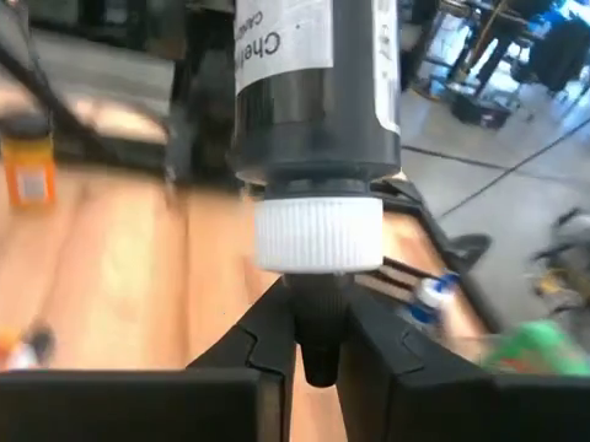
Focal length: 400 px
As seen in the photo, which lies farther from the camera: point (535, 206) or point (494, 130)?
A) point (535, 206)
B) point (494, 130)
B

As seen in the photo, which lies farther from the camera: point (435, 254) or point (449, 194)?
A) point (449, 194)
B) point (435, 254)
A

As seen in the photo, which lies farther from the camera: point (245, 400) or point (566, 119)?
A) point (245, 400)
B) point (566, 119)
B

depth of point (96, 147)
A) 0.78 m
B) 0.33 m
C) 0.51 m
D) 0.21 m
C

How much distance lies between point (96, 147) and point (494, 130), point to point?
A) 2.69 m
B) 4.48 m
B

